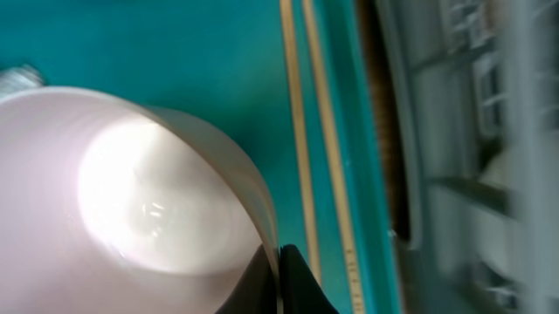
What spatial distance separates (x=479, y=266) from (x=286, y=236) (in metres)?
0.13

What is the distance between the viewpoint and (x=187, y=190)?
0.418 ft

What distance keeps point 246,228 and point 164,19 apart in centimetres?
13.5

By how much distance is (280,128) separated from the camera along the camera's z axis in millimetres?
181

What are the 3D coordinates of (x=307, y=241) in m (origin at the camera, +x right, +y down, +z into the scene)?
(0.021, 0.058, 0.192)

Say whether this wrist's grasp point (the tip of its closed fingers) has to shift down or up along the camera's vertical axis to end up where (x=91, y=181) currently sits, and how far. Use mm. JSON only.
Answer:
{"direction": "up", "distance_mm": 24}

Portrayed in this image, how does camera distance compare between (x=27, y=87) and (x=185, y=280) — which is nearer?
(x=185, y=280)

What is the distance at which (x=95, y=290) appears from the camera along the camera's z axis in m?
0.12

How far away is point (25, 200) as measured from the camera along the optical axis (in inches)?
4.26

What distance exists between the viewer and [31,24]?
0.560ft

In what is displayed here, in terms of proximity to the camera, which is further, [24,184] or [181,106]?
[181,106]

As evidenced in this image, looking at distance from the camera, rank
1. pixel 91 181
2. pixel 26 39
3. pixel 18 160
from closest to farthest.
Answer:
pixel 18 160 → pixel 91 181 → pixel 26 39

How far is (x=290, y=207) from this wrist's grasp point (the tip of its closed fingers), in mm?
95

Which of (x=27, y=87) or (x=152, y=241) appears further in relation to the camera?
(x=27, y=87)

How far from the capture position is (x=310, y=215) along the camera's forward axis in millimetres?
188

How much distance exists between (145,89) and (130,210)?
0.09 metres

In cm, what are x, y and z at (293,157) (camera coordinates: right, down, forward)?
(1.1, 0.1, 18.3)

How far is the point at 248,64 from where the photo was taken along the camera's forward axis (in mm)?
175

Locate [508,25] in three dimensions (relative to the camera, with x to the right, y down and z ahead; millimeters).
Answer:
(132, -74, 160)

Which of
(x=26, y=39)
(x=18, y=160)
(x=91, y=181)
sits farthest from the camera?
(x=26, y=39)

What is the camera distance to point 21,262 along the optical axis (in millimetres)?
110

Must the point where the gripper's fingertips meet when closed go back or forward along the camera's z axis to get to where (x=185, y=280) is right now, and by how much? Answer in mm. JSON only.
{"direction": "forward", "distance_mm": 37}

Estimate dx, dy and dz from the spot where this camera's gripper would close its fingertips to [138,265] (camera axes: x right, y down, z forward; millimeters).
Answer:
(-66, 18, 39)

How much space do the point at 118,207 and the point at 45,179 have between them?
0.098 ft

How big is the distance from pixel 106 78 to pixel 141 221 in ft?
0.34

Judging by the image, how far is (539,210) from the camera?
7.15 inches

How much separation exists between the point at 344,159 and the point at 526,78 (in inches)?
4.56
